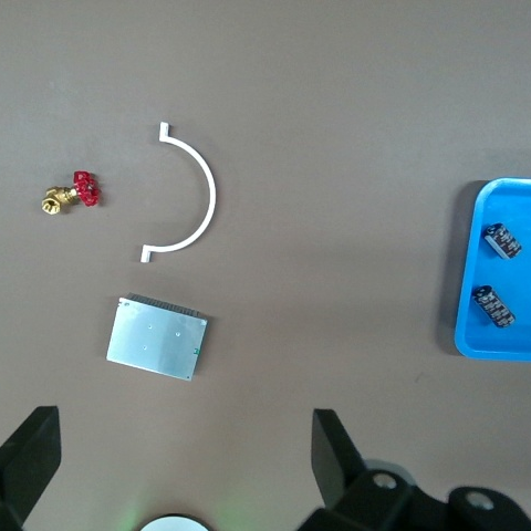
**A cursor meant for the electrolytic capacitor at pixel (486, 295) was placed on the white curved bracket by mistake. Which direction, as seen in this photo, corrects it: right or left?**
right

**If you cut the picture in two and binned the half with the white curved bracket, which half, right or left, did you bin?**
left

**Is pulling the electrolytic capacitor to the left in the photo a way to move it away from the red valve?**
no

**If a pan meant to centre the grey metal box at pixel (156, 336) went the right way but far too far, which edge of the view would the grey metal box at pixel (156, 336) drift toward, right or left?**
right

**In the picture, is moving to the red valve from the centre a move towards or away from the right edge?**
away from

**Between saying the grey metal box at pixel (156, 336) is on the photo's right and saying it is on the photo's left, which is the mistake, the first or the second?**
the first

